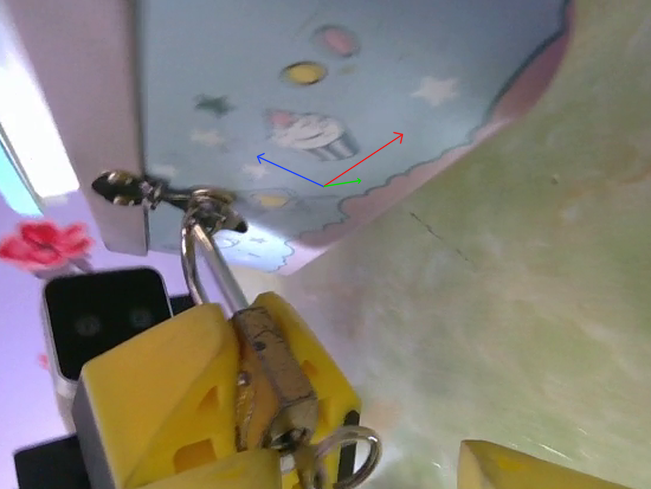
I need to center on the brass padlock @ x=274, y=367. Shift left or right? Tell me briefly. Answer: The brass padlock @ x=274, y=367 is positioned to the gripper's left.
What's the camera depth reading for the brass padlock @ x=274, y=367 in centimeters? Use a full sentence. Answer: The camera's distance to the brass padlock @ x=274, y=367 comes out to 8.9 cm.
